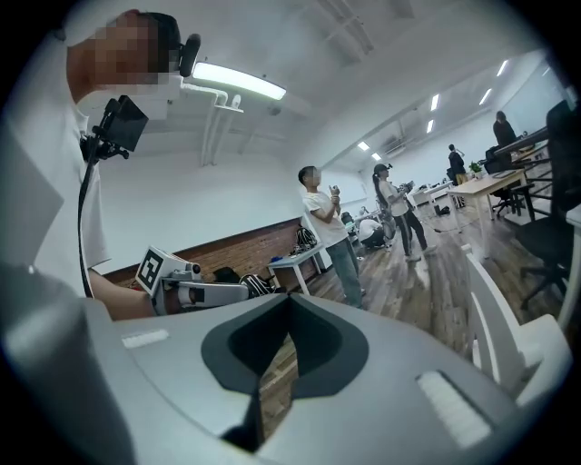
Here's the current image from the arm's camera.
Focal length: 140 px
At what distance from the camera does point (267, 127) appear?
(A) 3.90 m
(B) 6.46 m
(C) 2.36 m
C
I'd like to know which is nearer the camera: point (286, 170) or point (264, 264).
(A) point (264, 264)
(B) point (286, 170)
A
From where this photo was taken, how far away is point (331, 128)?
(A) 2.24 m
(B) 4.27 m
A
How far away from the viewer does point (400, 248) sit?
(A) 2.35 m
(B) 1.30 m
A
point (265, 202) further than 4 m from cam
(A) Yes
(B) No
B
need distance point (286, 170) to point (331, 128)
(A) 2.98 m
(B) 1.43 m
B
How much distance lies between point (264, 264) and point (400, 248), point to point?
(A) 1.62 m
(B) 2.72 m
B
